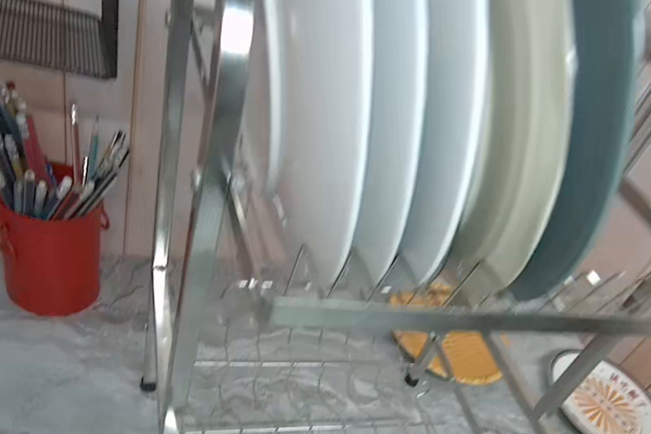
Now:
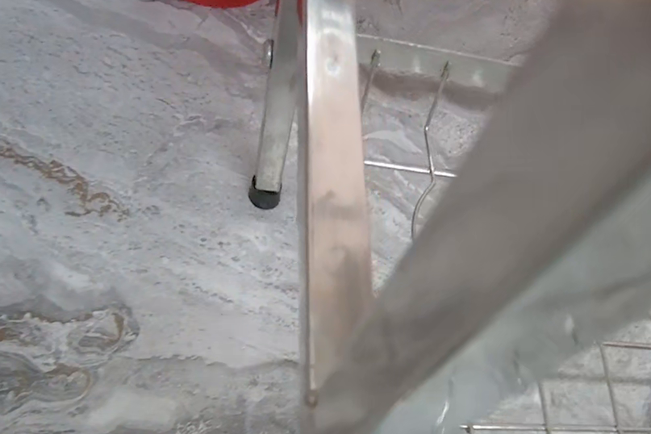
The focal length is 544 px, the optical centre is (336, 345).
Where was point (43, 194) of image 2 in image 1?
out of view
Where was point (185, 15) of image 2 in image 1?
[41, 324]
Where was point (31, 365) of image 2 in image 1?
out of view
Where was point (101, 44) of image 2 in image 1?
out of view
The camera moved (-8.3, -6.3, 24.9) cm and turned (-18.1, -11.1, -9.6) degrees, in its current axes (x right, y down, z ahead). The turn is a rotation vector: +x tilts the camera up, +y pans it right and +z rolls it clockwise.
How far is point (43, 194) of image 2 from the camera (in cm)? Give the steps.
Same point in image 1: out of view, so can't triangulate
Depth ≈ 25.3 cm
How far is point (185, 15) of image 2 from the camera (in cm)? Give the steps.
Same point in image 1: (41, 324)
Lens distortion: small, but non-square pixels can throw off triangulation
Depth ≈ 31.3 cm
